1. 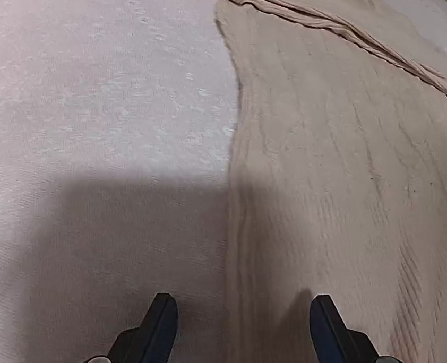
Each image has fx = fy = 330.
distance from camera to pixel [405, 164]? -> about 196 millimetres
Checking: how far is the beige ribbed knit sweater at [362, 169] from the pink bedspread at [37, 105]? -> about 184 millimetres
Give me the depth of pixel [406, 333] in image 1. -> about 127 millimetres
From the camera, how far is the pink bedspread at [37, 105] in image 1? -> about 148 millimetres
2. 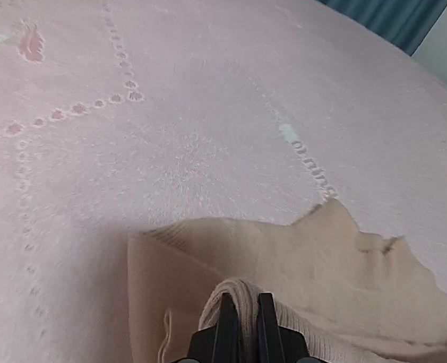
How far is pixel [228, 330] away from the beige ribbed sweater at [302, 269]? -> about 179 millimetres
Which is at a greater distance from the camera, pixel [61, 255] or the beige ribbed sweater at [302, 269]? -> the beige ribbed sweater at [302, 269]
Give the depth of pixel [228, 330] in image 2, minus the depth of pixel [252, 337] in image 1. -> -21 millimetres
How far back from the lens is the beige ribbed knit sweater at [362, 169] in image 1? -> about 181 millimetres
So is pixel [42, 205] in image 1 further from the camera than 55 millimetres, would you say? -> yes
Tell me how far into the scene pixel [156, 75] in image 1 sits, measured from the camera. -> about 182 millimetres
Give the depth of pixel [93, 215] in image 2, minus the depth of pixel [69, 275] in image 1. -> 135 millimetres
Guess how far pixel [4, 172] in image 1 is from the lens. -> about 123 millimetres
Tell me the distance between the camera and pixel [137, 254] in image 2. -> about 203 millimetres
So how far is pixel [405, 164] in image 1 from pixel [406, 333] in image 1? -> about 115 millimetres
